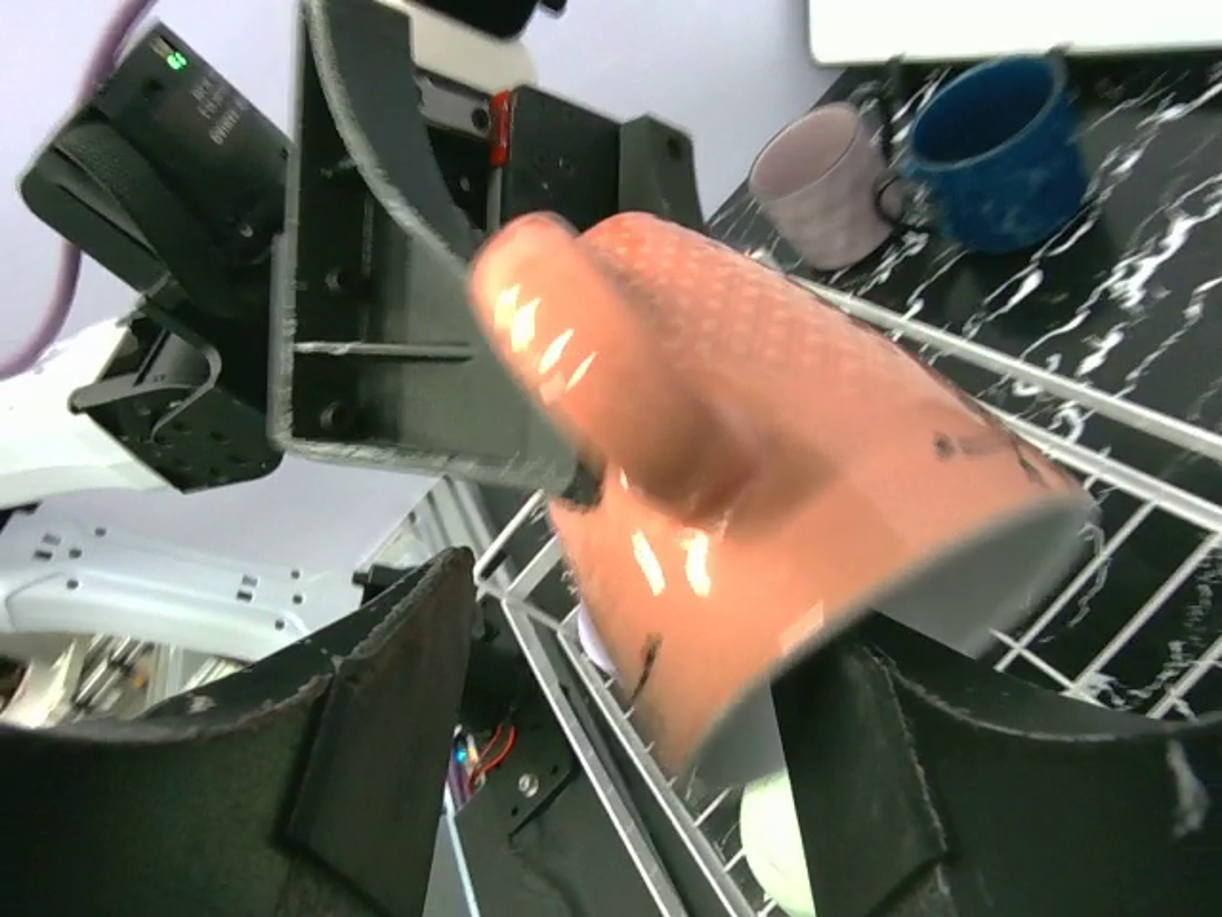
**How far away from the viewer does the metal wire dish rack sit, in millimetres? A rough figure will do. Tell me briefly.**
The camera is 334mm from the metal wire dish rack.

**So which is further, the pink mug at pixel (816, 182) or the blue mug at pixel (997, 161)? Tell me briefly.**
It's the pink mug.

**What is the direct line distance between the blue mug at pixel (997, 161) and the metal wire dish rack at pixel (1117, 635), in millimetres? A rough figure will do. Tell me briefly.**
I'd say 265mm.

